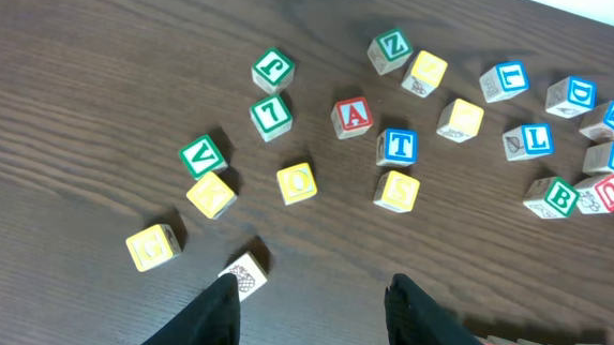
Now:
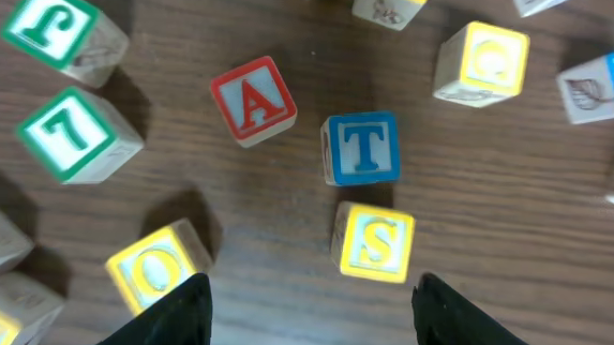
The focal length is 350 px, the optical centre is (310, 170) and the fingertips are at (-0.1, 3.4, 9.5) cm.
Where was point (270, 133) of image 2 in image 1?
[356, 132]
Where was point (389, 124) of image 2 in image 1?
[413, 136]
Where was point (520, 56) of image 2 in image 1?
[479, 118]
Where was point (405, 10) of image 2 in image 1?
[427, 88]
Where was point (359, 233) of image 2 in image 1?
[393, 184]
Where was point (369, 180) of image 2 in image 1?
[401, 160]
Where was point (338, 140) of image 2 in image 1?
[389, 139]
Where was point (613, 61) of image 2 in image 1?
[524, 129]
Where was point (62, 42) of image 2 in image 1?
[276, 74]
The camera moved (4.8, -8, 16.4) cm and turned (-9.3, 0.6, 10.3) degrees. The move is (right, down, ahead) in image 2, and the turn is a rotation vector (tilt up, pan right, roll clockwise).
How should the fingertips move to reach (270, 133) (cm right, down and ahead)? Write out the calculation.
Match in image 1: (356, 132)
Lens distortion: small
Without the rotation = (356, 132) rotated by (9.3, -0.6, -10.3) degrees = (341, 66)
Parallax in x = 341 - 270 = 71 px
Pixels from centre = 341 - 310 = 31 px
Depth = (focal length × move right - pixels from centre × move ahead) / parallax = (350 × 4.8 - 31 × 16.4) / 71 = (1680 - 508.4) / 71 = 1171.6 / 71 = 16.5 cm
Right of the camera = (x - centre x) × depth / focal length = (270 - 310) × 16.5 / 350 = -1.9 cm
Down from the camera = (y - centre y) × depth / focal length = (133 - 170) × 16.5 / 350 = -1.7 cm
From the fingertips = (right, down, depth) - fingertips = (-1.9, -1.7, 16.5) - (-0.1, 3.4, 9.5) = (-1.8, -5.1, 7.0) cm
If I closed now, would that point be between the fingertips? no
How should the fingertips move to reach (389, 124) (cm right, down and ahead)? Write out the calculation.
Match in image 1: (413, 136)
Lens distortion: small
Without the rotation = (413, 136) rotated by (9.3, -0.6, -10.3) degrees = (399, 59)
Parallax in y = 59 - 124 = -65 px
Pixels from centre = 59 - 170 = -111 px
Depth = (focal length × move down - pixels from centre × move ahead) / parallax = (350 × (-8) - (-111) × 16.4) / (-65) = (-2800 - (-1820.4)) / (-65) = -979.6 / (-65) = 15.1 cm
Right of the camera = (x - centre x) × depth / focal length = (389 - 310) × 15.1 / 350 = 3.4 cm
Down from the camera = (y - centre y) × depth / focal length = (124 - 170) × 15.1 / 350 = -2.0 cm
From the fingertips = (right, down, depth) - fingertips = (3.4, -2.0, 15.1) - (-0.1, 3.4, 9.5) = (3.5, -5.4, 5.6) cm
If I closed now, would that point be between the fingertips? no
